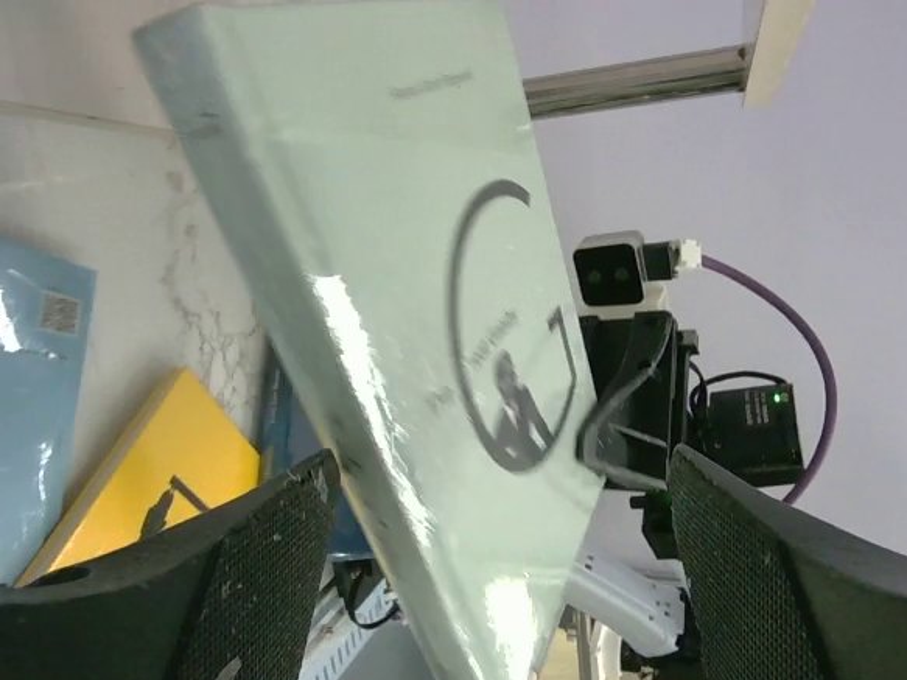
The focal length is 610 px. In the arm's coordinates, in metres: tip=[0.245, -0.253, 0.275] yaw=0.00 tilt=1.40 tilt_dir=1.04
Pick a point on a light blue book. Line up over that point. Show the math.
Light blue book: at (47, 291)
Going straight down, the gripper lands at: (401, 452)
Offset right in the picture ≈ 0.053 m (as if seen from straight overhead; perspective puts the point's pixel left of the landing spot)
Offset up in the picture ≈ 0.080 m
Picture right, in the arm's axes = (cos(yaw), sin(yaw)) = (cos(0.00), sin(0.00)) = (1.000, 0.000)
Picture up, in the arm's axes = (-sin(yaw), cos(yaw)) = (0.000, 1.000)
Move = offset right · picture right + offset up · picture up = 0.053 · (1.000, 0.000) + 0.080 · (0.000, 1.000) = (0.053, 0.080) m
New position = tip + move = (0.245, -0.253) + (0.053, 0.080) = (0.298, -0.173) m
Length of the move = √(0.053² + 0.080²) = 0.096 m
Lined up already (within 0.02 m)? 0.096 ≥ 0.02, so no
